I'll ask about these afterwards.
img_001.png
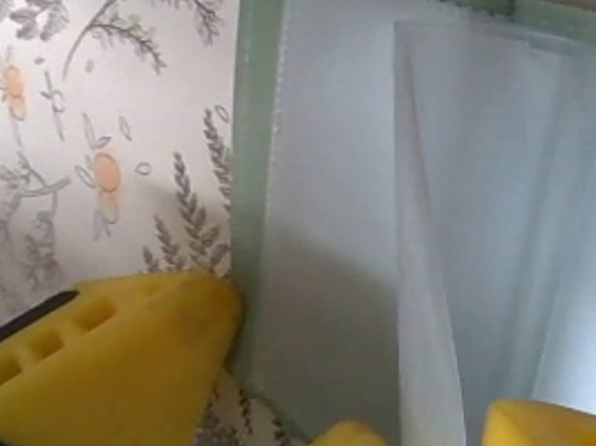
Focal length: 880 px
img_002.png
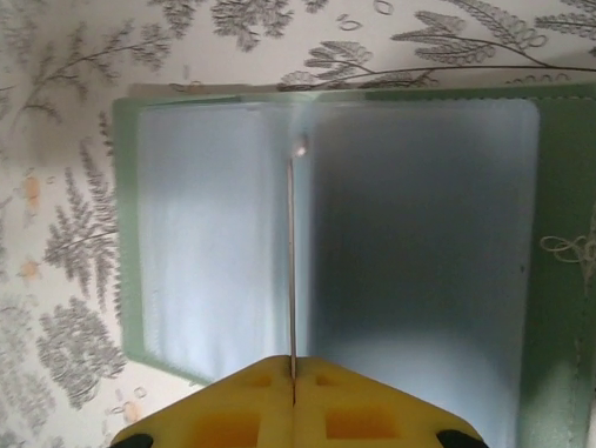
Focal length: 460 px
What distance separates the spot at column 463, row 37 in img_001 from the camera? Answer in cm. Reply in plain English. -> The estimated depth of the spot at column 463, row 37 in img_001 from the camera is 14.2 cm.
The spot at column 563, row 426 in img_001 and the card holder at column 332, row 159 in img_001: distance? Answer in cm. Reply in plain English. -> Measured point to point, the spot at column 563, row 426 in img_001 and the card holder at column 332, row 159 in img_001 are 9.2 cm apart.
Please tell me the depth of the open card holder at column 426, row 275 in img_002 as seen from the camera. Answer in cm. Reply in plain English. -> The camera is separated from the open card holder at column 426, row 275 in img_002 by 12.0 cm.
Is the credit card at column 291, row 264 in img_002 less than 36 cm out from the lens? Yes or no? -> yes
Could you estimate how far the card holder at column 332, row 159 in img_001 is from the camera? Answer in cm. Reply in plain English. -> The card holder at column 332, row 159 in img_001 is at a depth of 17.3 cm.
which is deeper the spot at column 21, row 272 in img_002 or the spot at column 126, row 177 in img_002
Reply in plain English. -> From the camera's viewpoint, the farther of the spot at column 21, row 272 in img_002 and the spot at column 126, row 177 in img_002 is the spot at column 21, row 272 in img_002.
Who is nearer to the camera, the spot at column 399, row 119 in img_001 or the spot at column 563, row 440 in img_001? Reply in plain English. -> Looking at the spot at column 399, row 119 in img_001 and the spot at column 563, row 440 in img_001, what sits nearer the lens is the spot at column 563, row 440 in img_001.
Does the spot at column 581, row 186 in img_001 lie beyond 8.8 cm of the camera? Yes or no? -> yes
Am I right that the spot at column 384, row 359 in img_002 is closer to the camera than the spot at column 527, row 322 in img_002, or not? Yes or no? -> no
